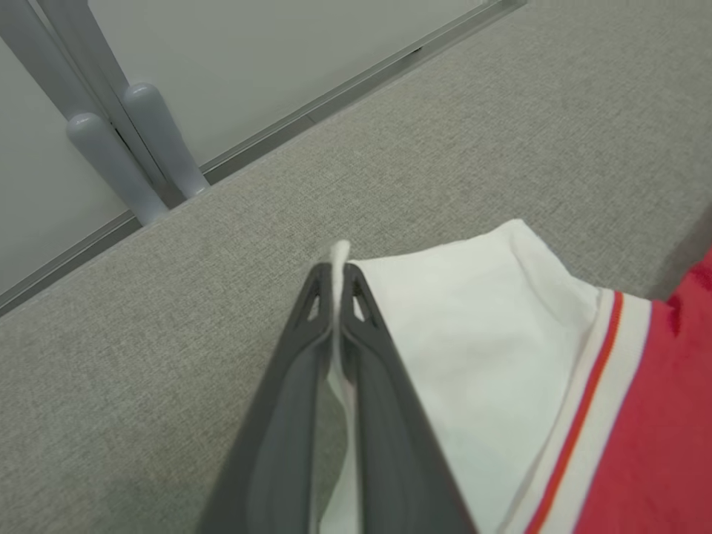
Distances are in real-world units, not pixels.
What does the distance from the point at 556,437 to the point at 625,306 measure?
2.58 inches

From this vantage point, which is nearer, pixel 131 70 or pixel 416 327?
pixel 416 327

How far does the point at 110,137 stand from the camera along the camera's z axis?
1.254 ft

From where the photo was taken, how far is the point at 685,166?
0.21 meters

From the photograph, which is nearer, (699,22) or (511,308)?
(511,308)

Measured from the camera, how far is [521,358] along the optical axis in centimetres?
14.6

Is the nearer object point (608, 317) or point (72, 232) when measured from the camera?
point (608, 317)

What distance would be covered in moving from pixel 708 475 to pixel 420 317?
0.358 feet

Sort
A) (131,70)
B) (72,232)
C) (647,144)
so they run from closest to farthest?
1. (647,144)
2. (131,70)
3. (72,232)

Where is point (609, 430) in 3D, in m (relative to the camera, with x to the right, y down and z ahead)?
(0.090, 0.058, 0.135)

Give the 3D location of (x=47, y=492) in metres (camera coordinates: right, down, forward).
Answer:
(-0.108, 0.080, 0.116)

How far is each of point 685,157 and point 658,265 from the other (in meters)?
0.09

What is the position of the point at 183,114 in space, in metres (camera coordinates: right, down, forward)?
(-0.219, -0.195, 0.435)

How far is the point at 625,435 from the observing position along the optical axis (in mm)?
134

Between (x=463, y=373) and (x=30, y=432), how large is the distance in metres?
0.17

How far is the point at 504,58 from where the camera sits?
9.89 inches

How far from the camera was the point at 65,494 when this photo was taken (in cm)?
11.6

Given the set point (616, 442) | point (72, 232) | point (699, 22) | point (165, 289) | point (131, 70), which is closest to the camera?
point (616, 442)

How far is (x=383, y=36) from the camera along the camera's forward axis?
22.26 inches

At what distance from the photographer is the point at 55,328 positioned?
145 millimetres

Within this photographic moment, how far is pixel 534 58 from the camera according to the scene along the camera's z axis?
25.3cm

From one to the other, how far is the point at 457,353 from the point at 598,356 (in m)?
0.06

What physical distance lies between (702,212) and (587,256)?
0.254 ft
